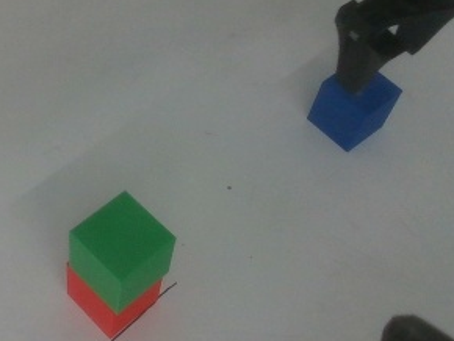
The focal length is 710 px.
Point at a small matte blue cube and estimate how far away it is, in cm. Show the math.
Position in the image: (348, 114)
Edge pixels: (327, 133), (378, 74)
Size in pixels = sqrt((378 - 327)^2 + (133 - 74)^2) = 78 px
Real size ≈ 6.7 cm
Distance = focal length * real size / size in pixels = 710 * 6.7 / 78 = 61.0 cm
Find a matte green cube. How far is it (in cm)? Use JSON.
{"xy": [121, 240], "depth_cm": 44.9}
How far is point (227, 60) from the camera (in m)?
0.701
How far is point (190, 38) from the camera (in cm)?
71.6
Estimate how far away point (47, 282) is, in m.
0.554
